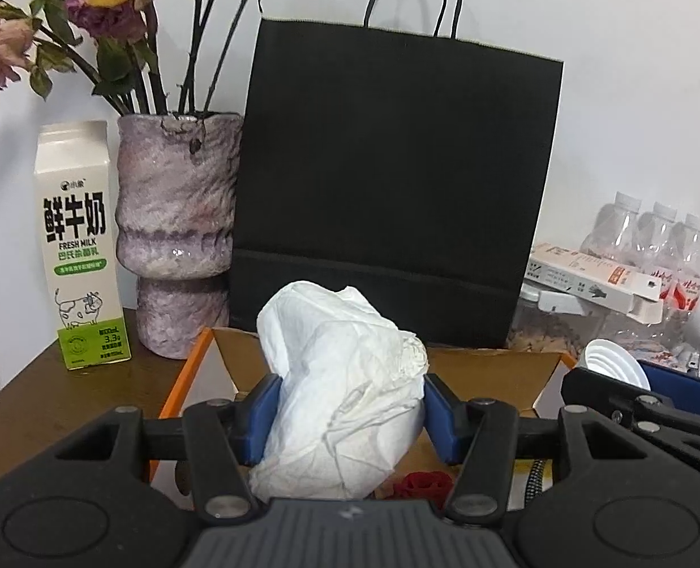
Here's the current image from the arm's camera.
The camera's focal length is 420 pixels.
The range from the camera to the spot at (75, 105) is 42 cm.
As the crow flies, the spot at (687, 141) to the spot at (75, 105) is 79 cm.
The nearer to the camera, of the spot at (233, 501) and the spot at (309, 66), is the spot at (233, 501).
From the lens, the spot at (550, 0) is about 35 cm away.
Of the spot at (687, 141) and the spot at (270, 104), the one farther from the camera is the spot at (687, 141).
The estimated distance from the spot at (482, 264) to the spot at (270, 104) is 22 cm.
In camera coordinates, the spot at (482, 264) has a depth of 35 cm.
